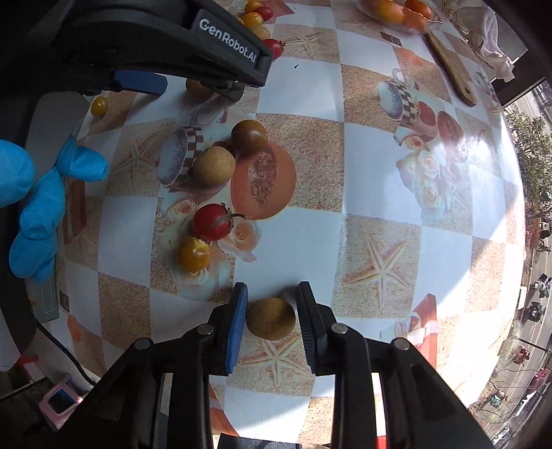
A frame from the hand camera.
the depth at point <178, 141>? about 5.4in
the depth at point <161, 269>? about 5.3in
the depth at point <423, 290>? about 4.7in
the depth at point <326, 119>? about 5.1in
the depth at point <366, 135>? about 5.0in
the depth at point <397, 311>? about 4.8in
